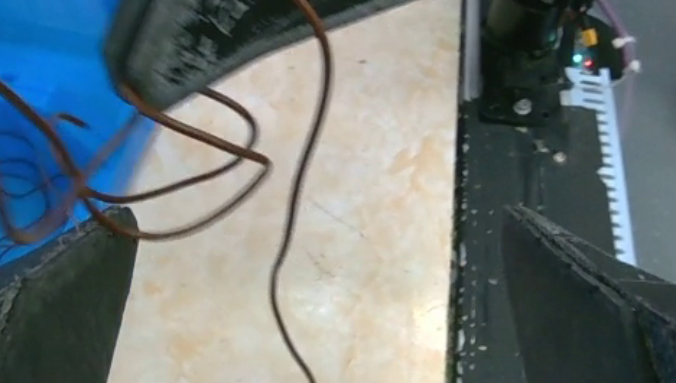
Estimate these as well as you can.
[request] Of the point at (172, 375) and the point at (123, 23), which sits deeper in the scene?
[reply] The point at (172, 375)
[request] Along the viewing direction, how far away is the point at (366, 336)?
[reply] 436mm
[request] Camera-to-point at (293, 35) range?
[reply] 133mm
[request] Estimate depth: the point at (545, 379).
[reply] 121mm
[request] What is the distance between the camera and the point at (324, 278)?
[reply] 454mm
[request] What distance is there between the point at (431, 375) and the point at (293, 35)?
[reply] 340mm
